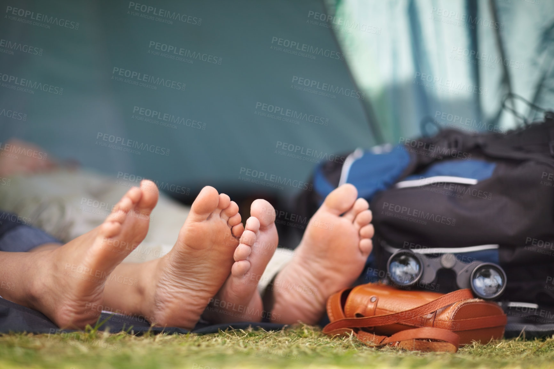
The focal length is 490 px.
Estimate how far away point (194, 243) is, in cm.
49.3
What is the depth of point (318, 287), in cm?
59.7
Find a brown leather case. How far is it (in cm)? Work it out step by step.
Location: (413, 318)
Edge pixels: (327, 310), (504, 323)
Size in pixels = sqrt((504 - 327)^2 + (323 - 310)^2) = 177 px
Physical size: about 19.3 cm
Depth = focal length * physical size / size in pixels = 490 * 19.3 / 177 = 53.4 cm
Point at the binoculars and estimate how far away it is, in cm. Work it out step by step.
Location: (464, 272)
Edge pixels: (386, 263), (505, 281)
Size in pixels = sqrt((505 - 386)^2 + (281 - 263)^2) = 120 px
Physical size: about 14.0 cm
Depth = focal length * physical size / size in pixels = 490 * 14.0 / 120 = 57.2 cm
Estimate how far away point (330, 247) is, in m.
0.580
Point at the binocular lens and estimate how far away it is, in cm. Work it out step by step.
Location: (488, 281)
Edge pixels: (471, 273), (503, 288)
Size in pixels = sqrt((503 - 471)^2 + (288 - 273)^2) = 35 px
Physical size: about 4.0 cm
Depth = focal length * physical size / size in pixels = 490 * 4.0 / 35 = 56.0 cm
